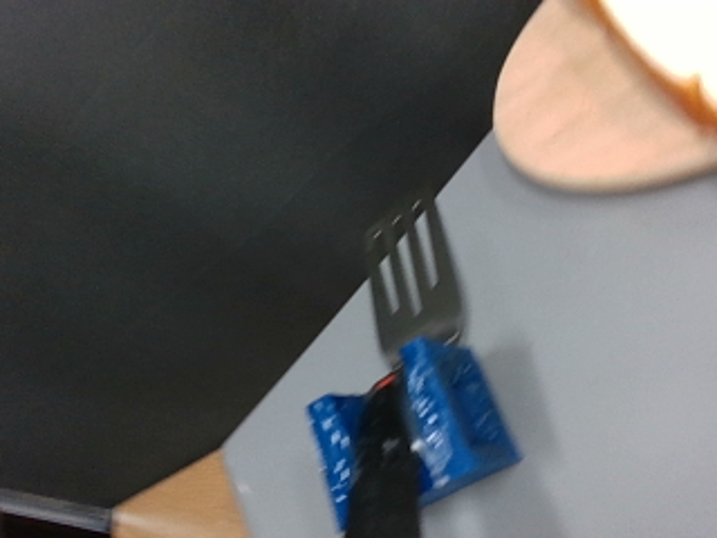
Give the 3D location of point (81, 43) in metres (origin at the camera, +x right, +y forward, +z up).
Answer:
(-0.159, 0.381, 0.124)

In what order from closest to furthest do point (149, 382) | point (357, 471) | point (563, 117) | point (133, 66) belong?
point (357, 471), point (563, 117), point (133, 66), point (149, 382)

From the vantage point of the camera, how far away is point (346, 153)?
46.3cm

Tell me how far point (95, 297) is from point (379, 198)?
0.227 m

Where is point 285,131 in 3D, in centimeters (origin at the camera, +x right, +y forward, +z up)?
(-5.4, 44.2, 8.8)

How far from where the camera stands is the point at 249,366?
62.2 centimetres

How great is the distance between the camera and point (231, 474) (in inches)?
12.39

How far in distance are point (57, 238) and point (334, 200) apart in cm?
19.2

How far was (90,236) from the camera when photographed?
0.476m

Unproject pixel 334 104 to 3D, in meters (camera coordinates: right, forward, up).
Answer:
(-0.022, 0.433, 0.103)

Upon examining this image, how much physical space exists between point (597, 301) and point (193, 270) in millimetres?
356

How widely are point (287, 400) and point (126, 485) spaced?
1.682 ft

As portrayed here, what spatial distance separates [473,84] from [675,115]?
230 millimetres

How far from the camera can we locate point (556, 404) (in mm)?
224

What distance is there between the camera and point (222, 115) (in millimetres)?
425

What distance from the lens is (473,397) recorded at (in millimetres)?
224

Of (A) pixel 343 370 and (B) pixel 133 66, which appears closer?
(A) pixel 343 370

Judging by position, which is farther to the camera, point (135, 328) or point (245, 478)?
point (135, 328)

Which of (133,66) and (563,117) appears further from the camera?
(133,66)

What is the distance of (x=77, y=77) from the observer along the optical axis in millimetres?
393

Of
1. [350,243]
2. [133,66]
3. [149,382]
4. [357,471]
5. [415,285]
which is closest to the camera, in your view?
[357,471]

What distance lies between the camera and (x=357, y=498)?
0.189m

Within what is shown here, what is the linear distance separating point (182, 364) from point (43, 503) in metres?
0.280
